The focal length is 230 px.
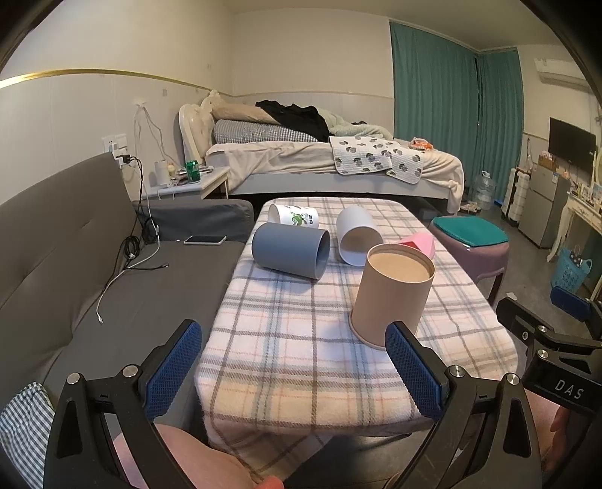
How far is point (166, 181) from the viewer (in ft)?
3.633

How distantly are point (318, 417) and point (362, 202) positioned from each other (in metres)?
0.570

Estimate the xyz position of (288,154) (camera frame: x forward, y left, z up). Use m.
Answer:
(1.441, 0.027, 0.691)

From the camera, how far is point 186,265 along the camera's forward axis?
72.6 centimetres

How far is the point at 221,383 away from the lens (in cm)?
19.5

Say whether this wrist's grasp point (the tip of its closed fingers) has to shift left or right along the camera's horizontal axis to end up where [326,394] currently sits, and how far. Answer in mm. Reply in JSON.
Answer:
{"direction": "right", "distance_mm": 32}

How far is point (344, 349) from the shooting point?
0.747 feet

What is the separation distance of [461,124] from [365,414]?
394.0cm

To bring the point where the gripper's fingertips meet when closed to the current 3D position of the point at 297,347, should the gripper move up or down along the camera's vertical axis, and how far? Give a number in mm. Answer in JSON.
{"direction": "down", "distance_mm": 60}

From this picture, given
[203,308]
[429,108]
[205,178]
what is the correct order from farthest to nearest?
[429,108], [205,178], [203,308]

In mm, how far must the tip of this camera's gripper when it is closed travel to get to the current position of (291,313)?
150

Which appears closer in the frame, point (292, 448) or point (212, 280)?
point (292, 448)

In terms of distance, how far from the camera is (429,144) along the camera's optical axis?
1.581 m

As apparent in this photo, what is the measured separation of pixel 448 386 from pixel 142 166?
55.31 inches

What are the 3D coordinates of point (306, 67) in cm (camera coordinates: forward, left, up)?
(217.2, -17.6, 237.8)

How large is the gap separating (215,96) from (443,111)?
3.023 m

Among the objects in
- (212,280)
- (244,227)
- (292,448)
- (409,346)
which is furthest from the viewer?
(244,227)

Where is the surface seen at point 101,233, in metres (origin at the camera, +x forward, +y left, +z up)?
(0.615, 0.681, 0.088)

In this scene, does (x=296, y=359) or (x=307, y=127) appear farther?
(x=307, y=127)

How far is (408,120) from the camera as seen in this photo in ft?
8.097

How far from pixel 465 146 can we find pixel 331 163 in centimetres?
285.2

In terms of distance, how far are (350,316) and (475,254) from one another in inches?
19.16

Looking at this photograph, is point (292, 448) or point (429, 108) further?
point (429, 108)

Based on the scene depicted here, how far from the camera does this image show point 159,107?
3.386ft

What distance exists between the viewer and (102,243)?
24.23 inches

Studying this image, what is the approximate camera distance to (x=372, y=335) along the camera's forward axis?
0.223 metres

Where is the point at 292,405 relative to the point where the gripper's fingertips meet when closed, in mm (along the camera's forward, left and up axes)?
(46, 0, -97)
